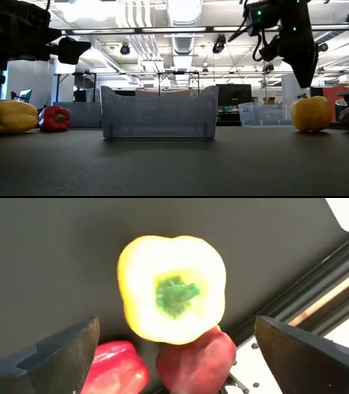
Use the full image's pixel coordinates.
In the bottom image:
nearest to cam (the yellow bell pepper located at (x=173, y=297)|the red pepper located at (x=111, y=378)):
the yellow bell pepper
estimated width of the yellow bell pepper located at (x=173, y=297):
7 centimetres
spatial distance the red pepper located at (x=111, y=378) to the dark maroon fruit located at (x=195, y=365):
7 centimetres
